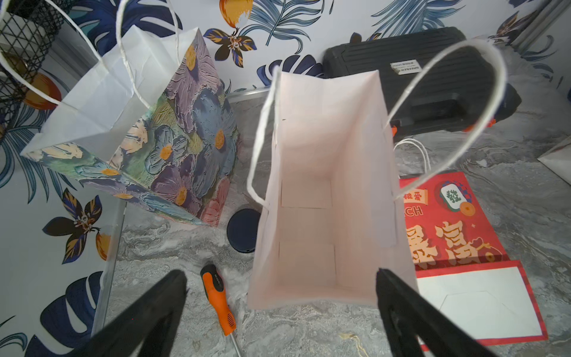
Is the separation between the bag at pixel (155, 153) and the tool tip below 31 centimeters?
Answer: Yes.
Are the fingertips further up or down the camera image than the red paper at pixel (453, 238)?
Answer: Down.
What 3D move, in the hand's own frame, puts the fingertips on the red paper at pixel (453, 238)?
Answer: 32.3 centimeters to the right, 19.1 centimeters down and 21.7 centimeters forward.
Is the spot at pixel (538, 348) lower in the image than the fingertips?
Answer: Yes.
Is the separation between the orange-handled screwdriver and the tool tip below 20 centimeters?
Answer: No.
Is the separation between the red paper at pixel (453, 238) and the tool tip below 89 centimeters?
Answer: Yes.
